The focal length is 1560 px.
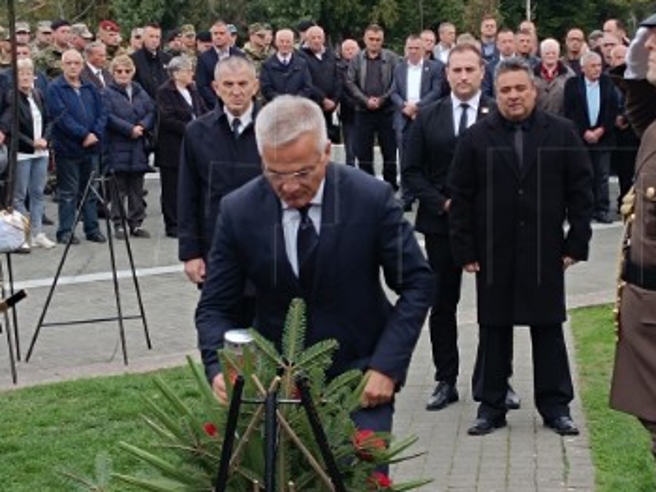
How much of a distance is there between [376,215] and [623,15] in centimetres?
6387

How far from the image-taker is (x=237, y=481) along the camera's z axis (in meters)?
4.19

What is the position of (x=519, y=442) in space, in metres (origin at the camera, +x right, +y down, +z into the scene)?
(1.14, 1.17, 9.29)

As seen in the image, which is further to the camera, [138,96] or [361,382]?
[138,96]

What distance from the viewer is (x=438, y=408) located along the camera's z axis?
10208 millimetres

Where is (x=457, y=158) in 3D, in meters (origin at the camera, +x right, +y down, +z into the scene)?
(0.79, -0.53, 9.46)

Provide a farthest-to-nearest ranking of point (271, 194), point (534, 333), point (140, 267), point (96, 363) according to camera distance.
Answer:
point (140, 267), point (96, 363), point (534, 333), point (271, 194)

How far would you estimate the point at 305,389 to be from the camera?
4.00 meters

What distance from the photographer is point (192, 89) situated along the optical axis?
64.0 feet

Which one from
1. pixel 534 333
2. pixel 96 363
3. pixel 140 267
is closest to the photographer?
pixel 534 333

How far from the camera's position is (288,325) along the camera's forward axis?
13.9 feet

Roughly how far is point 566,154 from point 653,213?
455 cm

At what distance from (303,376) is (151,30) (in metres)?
18.5

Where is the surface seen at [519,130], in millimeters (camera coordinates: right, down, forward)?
(1149, -693, 9310)

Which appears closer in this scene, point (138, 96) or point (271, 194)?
point (271, 194)

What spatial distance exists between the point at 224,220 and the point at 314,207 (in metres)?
0.33

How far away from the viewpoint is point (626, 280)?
16.5ft

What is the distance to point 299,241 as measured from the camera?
5.33 m

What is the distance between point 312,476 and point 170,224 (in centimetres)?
1507

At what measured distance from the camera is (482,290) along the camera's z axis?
956 centimetres

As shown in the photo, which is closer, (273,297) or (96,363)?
(273,297)

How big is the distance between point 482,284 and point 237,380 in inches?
226

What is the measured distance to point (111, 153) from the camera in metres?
19.1
